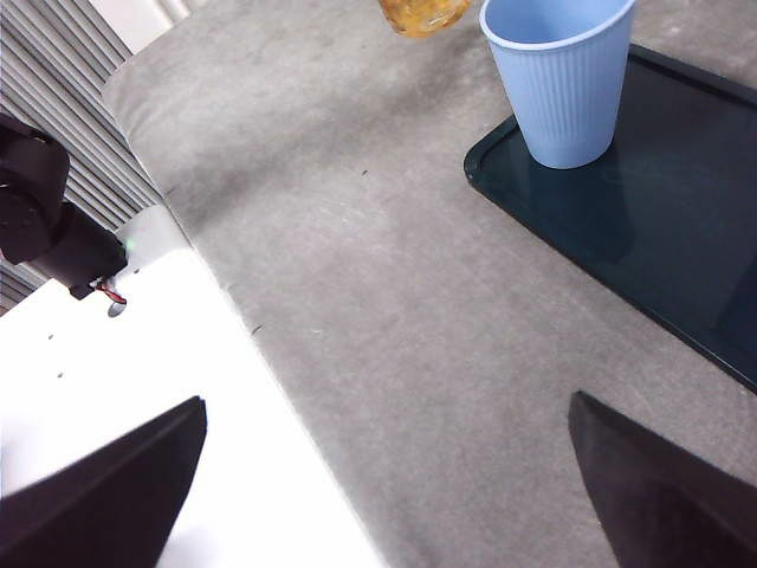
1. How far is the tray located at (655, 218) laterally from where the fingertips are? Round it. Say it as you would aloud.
sixteen centimetres to the right
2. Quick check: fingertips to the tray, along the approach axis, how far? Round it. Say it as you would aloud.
twenty-one centimetres
